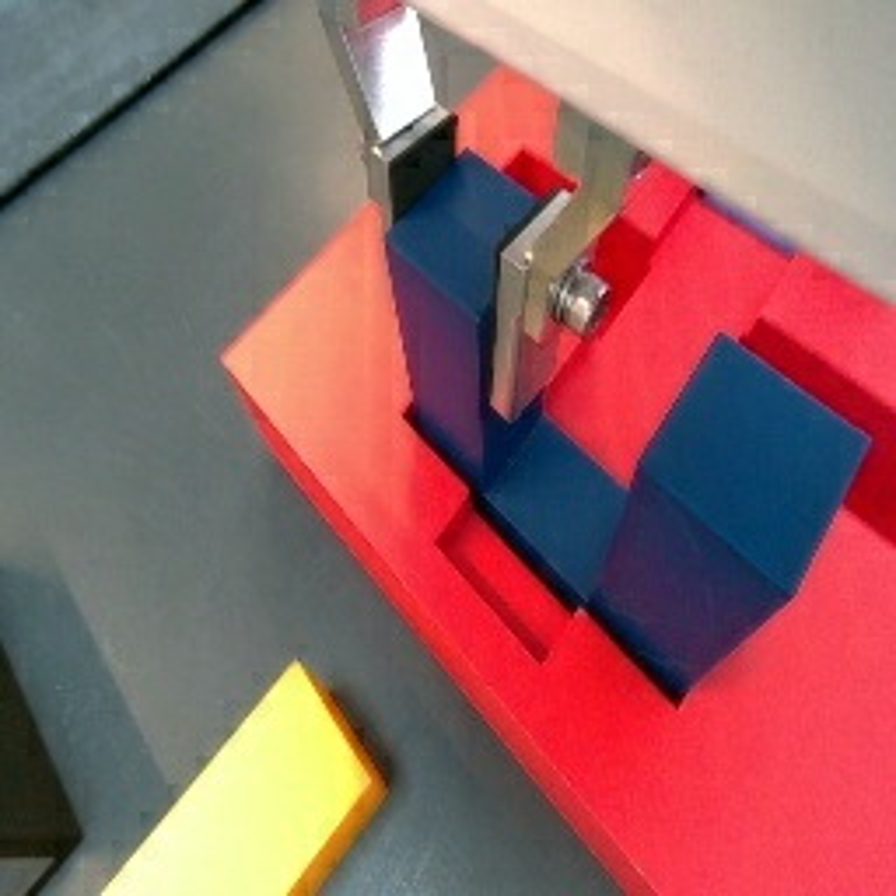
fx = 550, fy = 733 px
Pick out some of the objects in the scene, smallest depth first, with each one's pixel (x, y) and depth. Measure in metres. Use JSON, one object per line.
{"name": "red board", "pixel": [778, 771], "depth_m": 0.134}
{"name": "yellow block", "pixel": [288, 792], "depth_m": 0.159}

